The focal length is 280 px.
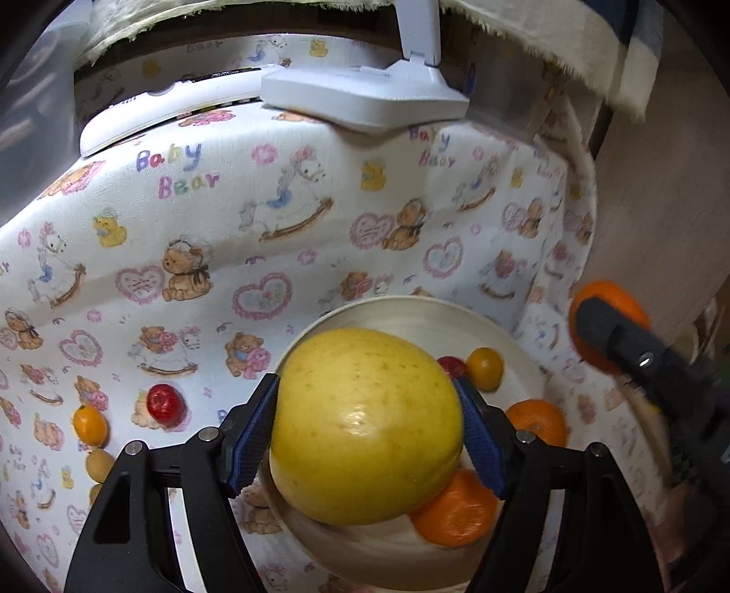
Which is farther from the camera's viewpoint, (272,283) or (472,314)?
(472,314)

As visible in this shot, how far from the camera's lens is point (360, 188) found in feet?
0.449

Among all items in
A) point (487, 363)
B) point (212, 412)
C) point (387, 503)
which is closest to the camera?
point (387, 503)

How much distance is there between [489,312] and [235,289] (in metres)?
0.201

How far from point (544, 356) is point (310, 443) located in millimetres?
269

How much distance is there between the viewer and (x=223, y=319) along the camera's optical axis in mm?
151

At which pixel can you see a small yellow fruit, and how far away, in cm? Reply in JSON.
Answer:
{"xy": [486, 367], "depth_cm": 17.6}

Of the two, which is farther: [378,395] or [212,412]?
[212,412]

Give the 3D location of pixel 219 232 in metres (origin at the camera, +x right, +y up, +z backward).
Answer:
(-0.068, 0.034, -0.117)

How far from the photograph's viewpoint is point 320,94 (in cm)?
9.6

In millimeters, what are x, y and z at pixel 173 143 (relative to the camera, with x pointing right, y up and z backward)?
(-79, 67, -82)

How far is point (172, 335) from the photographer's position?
0.453ft

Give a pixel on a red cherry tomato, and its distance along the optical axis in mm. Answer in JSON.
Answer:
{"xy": [162, 402], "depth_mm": 132}

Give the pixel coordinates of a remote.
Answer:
(151, 114)

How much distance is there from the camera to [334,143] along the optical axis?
0.370 feet

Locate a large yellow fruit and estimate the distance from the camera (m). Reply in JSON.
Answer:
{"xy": [365, 424], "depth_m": 0.080}

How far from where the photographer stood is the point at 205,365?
0.160m

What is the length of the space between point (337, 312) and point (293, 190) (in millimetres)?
89

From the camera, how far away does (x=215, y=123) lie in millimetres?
96

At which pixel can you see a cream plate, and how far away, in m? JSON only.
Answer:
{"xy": [411, 310], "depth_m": 0.207}

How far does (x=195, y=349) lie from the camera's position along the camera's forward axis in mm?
152

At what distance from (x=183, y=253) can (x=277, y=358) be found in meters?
0.095

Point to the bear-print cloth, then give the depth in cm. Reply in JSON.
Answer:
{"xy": [274, 219], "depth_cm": 12.7}
